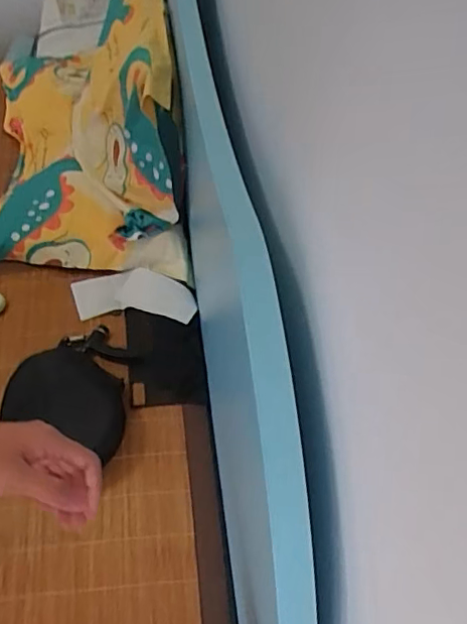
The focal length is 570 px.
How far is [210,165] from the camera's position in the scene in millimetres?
1009

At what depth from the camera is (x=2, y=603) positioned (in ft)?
2.38

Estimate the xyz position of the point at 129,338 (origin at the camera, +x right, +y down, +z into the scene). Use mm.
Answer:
(-189, 48, 1007)

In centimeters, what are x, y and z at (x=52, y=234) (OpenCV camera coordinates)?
(-35.5, -15.0, 109.8)

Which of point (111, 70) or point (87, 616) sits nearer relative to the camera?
point (87, 616)

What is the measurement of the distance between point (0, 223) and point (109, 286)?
271 millimetres

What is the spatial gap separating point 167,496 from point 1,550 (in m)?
0.25

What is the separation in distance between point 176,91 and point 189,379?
18.51 inches

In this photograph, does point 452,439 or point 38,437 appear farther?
point 452,439

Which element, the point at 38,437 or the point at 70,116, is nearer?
the point at 38,437

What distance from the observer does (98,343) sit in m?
0.98

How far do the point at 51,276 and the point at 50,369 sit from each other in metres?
0.23

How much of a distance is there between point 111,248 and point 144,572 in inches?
23.67

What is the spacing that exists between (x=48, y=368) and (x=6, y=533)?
0.895 ft

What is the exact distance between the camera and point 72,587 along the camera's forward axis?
747 mm

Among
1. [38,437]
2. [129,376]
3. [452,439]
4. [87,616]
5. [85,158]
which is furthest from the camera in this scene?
[85,158]

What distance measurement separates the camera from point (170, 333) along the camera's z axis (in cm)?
100.7

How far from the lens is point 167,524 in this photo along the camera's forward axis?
0.80 meters

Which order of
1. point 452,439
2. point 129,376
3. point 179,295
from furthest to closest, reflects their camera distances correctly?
1. point 179,295
2. point 129,376
3. point 452,439

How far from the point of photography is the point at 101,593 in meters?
0.74

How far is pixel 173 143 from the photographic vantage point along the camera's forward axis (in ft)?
3.39

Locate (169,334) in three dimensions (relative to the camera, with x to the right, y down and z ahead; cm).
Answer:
(-11.6, 4.1, 100.6)

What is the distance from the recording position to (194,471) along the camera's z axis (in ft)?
2.82
